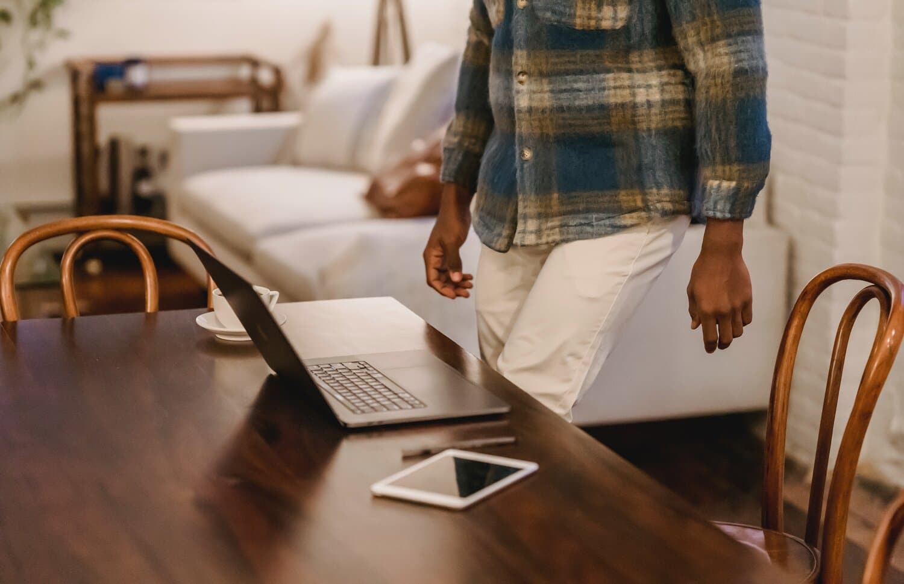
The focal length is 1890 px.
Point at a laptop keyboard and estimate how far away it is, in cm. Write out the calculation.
Location: (363, 388)
Edge pixels: (308, 367), (425, 407)
Apparent size = sqrt((425 - 308)^2 + (407 - 367)^2) = 124 px
True size ≈ 18.2 cm
Depth = focal length * true size / apparent size = 1890 * 18.2 / 124 = 277.4 cm
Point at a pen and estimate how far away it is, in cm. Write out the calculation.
Location: (458, 446)
Edge pixels: (401, 454), (514, 439)
Apparent size = sqrt((514 - 401)^2 + (454 - 439)^2) = 114 px
True size ≈ 15.6 cm
Depth = focal length * true size / apparent size = 1890 * 15.6 / 114 = 258.6 cm
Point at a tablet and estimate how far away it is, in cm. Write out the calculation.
Location: (454, 479)
Edge pixels: (370, 490), (535, 468)
Apparent size = sqrt((535 - 370)^2 + (490 - 468)^2) = 166 px
True size ≈ 21.5 cm
Depth = focal length * true size / apparent size = 1890 * 21.5 / 166 = 244.8 cm
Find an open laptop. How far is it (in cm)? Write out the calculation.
Location: (357, 373)
Edge pixels: (191, 246), (506, 411)
Apparent size = sqrt((506 - 191)^2 + (411 - 246)^2) = 356 px
True size ≈ 52.1 cm
Depth = focal length * true size / apparent size = 1890 * 52.1 / 356 = 276.6 cm
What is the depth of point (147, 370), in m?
2.924
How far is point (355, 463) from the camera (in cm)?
251.7
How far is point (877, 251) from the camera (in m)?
4.727
